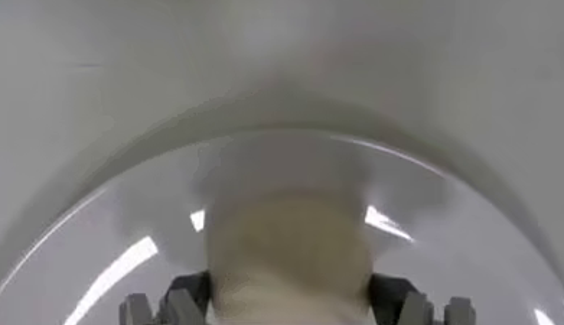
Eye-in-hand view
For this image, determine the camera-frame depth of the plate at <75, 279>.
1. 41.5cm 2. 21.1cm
2. 21.1cm

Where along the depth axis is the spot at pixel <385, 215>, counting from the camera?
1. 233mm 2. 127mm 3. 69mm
1. 233mm

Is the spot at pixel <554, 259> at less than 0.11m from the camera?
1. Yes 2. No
2. No

